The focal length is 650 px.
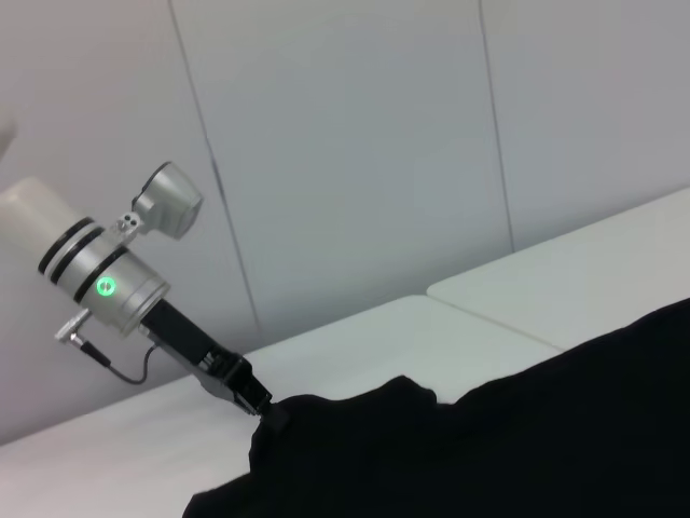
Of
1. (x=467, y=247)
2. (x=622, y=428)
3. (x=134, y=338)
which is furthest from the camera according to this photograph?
(x=467, y=247)

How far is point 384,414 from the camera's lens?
569mm

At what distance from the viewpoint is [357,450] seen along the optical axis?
1.724 feet

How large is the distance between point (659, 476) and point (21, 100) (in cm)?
70.5

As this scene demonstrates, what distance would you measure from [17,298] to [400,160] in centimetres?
49.8

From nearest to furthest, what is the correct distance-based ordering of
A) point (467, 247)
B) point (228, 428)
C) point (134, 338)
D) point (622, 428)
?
point (622, 428) → point (228, 428) → point (134, 338) → point (467, 247)

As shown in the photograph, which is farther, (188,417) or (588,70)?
(588,70)

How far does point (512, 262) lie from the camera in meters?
0.89

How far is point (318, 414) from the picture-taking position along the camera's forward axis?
58.4cm

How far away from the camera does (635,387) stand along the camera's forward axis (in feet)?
1.70

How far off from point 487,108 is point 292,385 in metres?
0.48

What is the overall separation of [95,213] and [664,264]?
26.04 inches

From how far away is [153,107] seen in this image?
0.77 metres

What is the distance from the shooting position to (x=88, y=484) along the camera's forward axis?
0.60 meters

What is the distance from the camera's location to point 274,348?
792 millimetres

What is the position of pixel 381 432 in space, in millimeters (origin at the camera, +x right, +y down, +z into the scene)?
(25, 142, 543)

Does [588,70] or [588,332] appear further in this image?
[588,70]

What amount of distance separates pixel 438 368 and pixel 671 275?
291 mm

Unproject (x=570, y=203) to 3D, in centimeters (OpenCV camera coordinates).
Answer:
(33.0, -8.6, 98.8)

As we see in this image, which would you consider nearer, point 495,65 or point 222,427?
point 222,427

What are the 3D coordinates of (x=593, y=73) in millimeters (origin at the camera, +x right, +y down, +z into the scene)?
(346, -267, 942)

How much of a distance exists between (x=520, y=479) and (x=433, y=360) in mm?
218

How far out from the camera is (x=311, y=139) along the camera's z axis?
2.737 ft
